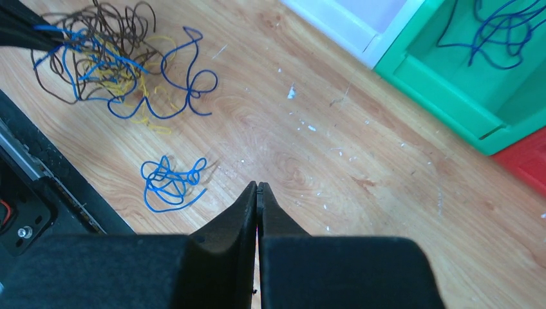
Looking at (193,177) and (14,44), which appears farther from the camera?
(193,177)

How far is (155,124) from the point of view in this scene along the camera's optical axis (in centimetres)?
30.9

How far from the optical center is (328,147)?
27.7cm

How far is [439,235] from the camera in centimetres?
25.5

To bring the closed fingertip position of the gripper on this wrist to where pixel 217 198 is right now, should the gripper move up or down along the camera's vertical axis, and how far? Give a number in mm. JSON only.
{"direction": "down", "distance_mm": 28}

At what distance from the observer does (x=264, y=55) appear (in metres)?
0.295

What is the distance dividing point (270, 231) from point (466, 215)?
251 millimetres

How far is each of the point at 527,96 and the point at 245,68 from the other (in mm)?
252

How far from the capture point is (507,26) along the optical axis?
24.9 cm

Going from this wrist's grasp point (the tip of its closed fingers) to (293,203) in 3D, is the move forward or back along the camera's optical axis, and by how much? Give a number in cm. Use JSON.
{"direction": "forward", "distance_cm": 12.9}

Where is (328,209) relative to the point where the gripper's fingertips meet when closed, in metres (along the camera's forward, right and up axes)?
(0.124, 0.063, -0.036)

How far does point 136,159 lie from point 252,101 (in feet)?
0.482

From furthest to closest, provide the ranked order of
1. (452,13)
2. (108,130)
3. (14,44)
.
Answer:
(108,130) → (452,13) → (14,44)

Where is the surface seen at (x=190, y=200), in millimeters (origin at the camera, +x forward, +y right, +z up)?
(296, -86, -51)

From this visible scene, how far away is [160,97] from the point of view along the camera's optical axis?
31.1cm

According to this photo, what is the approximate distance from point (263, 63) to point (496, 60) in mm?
223

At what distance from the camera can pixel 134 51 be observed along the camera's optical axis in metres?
0.321

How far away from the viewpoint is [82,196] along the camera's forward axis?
1.113 ft

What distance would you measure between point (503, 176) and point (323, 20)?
0.217 m

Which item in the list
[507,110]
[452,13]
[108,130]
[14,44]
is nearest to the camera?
[14,44]

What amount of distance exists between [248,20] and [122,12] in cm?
15.7

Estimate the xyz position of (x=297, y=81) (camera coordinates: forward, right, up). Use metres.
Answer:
(0.288, 0.028, 0.074)

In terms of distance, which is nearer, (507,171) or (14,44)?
(14,44)

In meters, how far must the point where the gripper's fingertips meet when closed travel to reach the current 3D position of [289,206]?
0.137

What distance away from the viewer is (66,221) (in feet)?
1.043

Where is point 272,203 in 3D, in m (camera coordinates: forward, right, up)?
(0.110, 0.001, -0.020)
